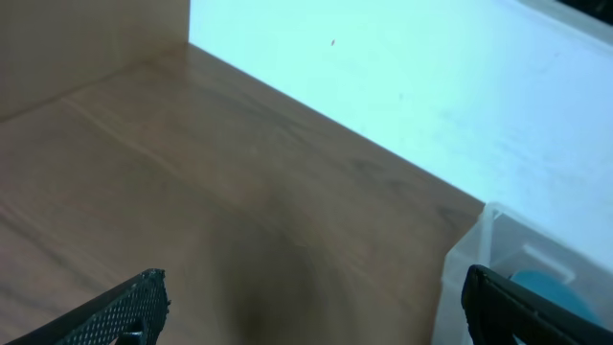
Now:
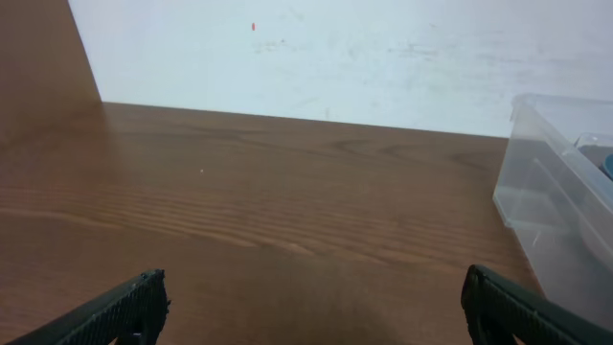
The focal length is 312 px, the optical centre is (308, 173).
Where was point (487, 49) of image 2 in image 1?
[508, 139]
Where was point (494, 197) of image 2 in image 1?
[446, 256]
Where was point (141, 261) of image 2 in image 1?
[201, 215]
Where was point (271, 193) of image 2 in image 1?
[297, 191]
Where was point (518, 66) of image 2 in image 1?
[526, 162]
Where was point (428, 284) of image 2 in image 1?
[370, 300]
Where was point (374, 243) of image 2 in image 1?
[350, 259]
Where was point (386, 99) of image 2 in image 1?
[413, 139]
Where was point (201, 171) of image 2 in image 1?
[253, 151]
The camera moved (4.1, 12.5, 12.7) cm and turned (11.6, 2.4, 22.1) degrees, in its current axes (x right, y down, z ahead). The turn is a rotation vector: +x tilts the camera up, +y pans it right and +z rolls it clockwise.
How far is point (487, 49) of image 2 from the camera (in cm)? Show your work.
In image 1: (508, 139)
Lens distortion: small
Corrected for the turn = (508, 139) rotated by (-11.6, -2.4, -22.1) degrees = (471, 134)
Shift in y = 134 - 49 = 85 px
Pixels from centre = 134 - 173 = -39 px
Depth = (focal length * move down - pixels from centre * move ahead) / shift = (312 * 12.5 - (-39) * 12.7) / 85 = (3900 - (-495.3)) / 85 = 4395.3 / 85 = 51.7 cm
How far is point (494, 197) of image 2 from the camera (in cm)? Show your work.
In image 1: (446, 256)
Lens distortion: small
Corrected for the turn = (446, 256) rotated by (-11.6, -2.4, -22.1) degrees = (472, 264)
Shift in y = 264 - 197 = 67 px
Pixels from centre = 264 - 173 = 91 px
Depth = (focal length * move down - pixels from centre * move ahead) / shift = (312 * 12.5 - 91 * 12.7) / 67 = (3900 - 1155.7) / 67 = 2744.3 / 67 = 41.0 cm
